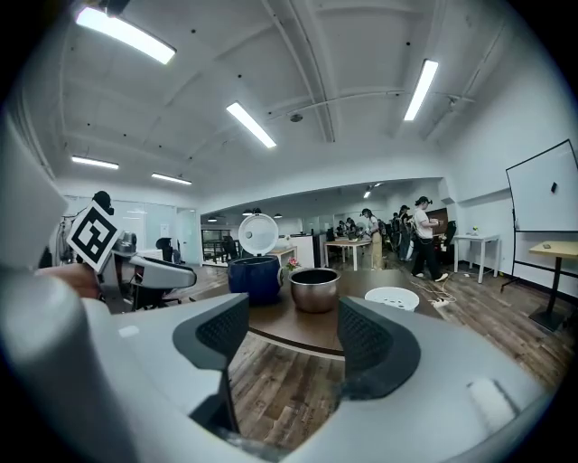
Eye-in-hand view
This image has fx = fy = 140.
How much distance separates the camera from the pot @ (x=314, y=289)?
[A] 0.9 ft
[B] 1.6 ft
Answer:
B
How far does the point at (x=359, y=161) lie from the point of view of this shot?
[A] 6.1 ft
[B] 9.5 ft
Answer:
B
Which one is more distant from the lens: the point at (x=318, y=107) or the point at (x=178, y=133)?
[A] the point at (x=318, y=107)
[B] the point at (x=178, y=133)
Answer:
B
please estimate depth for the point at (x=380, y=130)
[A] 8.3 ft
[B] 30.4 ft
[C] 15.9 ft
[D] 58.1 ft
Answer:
A
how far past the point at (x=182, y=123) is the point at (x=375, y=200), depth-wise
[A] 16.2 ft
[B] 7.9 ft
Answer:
B
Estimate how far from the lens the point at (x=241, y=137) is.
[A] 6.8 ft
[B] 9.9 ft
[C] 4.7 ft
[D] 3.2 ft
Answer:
B
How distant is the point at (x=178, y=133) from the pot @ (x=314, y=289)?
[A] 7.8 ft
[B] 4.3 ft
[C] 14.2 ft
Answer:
C
